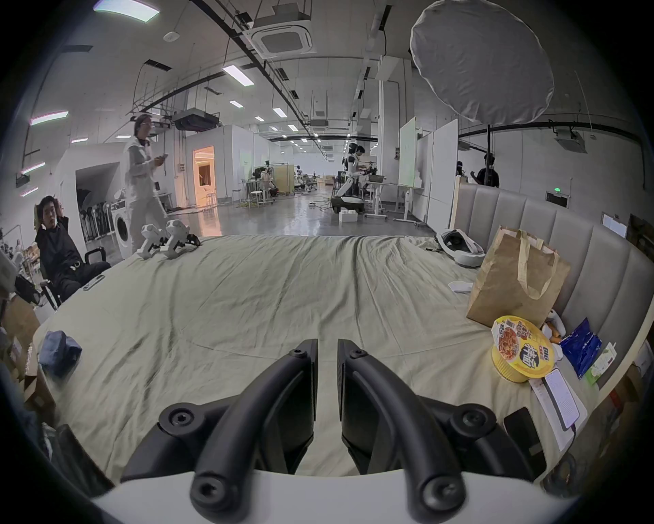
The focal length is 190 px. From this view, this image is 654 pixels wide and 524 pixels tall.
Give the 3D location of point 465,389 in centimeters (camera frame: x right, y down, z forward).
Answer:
(24.9, 22.7, 24.0)

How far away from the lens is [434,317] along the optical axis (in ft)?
1.40

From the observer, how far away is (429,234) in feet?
9.37

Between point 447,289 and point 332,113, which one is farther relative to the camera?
point 332,113

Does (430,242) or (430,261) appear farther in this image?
(430,242)

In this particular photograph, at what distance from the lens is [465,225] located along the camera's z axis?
0.84 m

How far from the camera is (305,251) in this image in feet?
2.62

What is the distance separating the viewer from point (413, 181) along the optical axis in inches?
128.17

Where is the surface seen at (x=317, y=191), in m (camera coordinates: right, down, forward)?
(-0.338, -2.474, 6.440)

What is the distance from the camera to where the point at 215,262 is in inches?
27.57

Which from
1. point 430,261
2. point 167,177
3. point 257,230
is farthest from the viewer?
point 167,177

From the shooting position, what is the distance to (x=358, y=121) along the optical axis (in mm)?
5765

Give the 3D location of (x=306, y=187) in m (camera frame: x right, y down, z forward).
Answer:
(-0.730, -2.642, 6.518)

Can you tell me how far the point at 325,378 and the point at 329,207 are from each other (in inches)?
180.27

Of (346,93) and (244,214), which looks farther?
(346,93)

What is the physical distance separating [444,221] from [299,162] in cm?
578.1

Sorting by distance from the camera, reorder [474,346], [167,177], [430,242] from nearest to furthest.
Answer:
[474,346] → [430,242] → [167,177]

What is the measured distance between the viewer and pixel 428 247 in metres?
0.87

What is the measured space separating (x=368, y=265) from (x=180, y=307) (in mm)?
627

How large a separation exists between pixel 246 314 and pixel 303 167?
711.6cm

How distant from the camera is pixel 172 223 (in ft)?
2.46

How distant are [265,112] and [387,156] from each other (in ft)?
16.06

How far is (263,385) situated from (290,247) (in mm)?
808
